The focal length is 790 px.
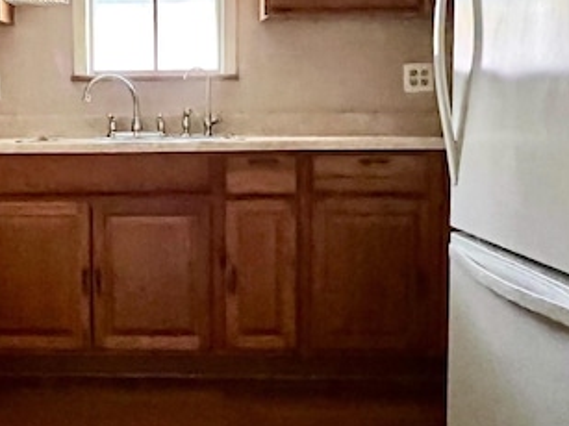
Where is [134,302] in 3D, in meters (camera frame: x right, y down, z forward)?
(-0.54, 0.32, 2.81)

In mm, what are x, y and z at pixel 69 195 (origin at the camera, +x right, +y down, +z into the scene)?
(-760, -61, 2736)

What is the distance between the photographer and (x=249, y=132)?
3328 millimetres

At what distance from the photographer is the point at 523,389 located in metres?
1.72

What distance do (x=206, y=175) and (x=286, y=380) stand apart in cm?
80

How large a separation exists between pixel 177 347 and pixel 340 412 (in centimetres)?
61

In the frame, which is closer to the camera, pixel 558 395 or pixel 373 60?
pixel 558 395

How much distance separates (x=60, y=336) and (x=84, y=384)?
194 millimetres

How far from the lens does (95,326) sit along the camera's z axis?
2.80m

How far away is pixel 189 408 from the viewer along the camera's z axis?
2.63 meters

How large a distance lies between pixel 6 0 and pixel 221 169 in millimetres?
1159

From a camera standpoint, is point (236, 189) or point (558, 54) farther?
point (236, 189)

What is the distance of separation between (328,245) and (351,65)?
2.92ft

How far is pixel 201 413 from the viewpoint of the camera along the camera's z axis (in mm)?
2584

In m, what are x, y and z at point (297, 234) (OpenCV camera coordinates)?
(0.04, 0.07, 2.85)

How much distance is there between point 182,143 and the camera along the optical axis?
2.75m

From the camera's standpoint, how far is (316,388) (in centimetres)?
289

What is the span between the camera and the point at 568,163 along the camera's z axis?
150 centimetres

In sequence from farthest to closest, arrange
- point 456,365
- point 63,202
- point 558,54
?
point 63,202 > point 456,365 > point 558,54

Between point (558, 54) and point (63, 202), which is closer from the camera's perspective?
point (558, 54)

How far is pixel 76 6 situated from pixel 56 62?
25cm

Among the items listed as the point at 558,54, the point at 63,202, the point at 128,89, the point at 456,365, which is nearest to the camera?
the point at 558,54

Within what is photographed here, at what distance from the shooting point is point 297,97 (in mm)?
3357
